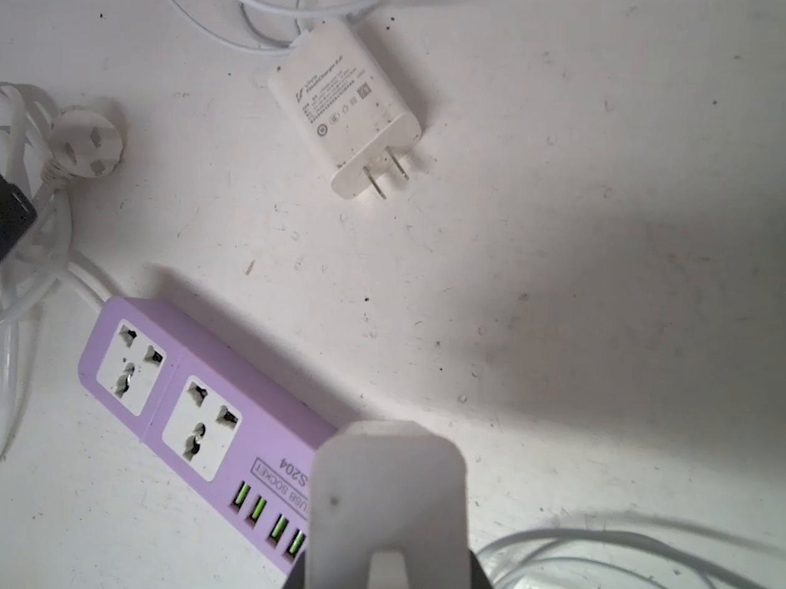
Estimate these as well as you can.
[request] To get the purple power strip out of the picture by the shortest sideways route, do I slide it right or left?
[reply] left
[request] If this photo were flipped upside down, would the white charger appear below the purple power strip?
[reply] yes
